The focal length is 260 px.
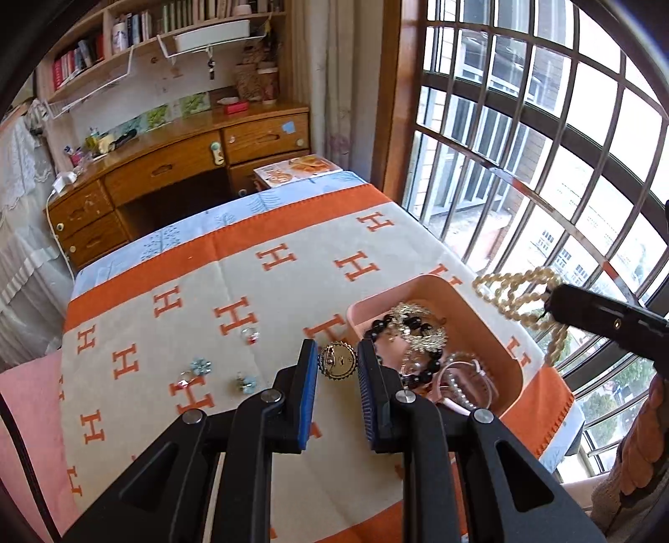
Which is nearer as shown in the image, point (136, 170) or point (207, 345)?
point (207, 345)

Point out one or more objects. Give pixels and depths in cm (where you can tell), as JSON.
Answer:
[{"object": "barred window", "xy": [543, 167]}, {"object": "pink tray", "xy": [468, 321], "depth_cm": 25.9}, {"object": "pearl necklace", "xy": [512, 293]}, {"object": "wooden desk", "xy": [175, 167], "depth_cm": 74.1}, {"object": "black bead bracelet", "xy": [378, 324]}, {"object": "round gold brooch", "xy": [337, 360]}]

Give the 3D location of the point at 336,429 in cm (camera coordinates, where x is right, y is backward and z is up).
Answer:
(0.3, -21.7, -13.9)

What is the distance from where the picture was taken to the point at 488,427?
0.183ft

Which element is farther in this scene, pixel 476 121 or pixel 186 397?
pixel 476 121

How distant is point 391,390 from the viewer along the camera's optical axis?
0.266 ft

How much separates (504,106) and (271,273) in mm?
664

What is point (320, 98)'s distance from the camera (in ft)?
2.562

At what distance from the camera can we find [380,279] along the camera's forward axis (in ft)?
1.107

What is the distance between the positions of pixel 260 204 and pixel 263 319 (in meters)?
0.260

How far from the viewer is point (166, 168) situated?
0.725 metres

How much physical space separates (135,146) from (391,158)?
40.33 inches

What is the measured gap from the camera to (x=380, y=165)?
0.846 metres

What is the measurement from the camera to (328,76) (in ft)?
2.358

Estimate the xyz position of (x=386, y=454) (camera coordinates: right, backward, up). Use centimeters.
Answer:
(5.0, -19.8, -16.1)

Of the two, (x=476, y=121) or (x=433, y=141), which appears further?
(x=433, y=141)

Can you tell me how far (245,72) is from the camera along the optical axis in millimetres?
874

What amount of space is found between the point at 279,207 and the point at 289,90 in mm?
859
